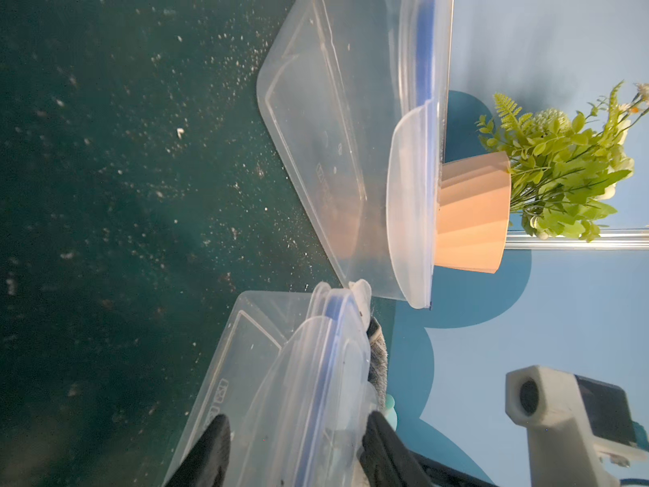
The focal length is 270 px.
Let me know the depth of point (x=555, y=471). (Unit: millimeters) It's 146 mm away.
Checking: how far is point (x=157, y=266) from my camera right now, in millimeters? Close to 91 mm.
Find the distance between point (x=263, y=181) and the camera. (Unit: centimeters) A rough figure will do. Depth: 15 cm.
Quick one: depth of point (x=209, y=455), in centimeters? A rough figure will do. Looks like 7 cm.
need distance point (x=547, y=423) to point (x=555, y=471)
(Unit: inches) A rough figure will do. It comes to 1 in.
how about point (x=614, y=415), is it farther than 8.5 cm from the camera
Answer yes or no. Yes.
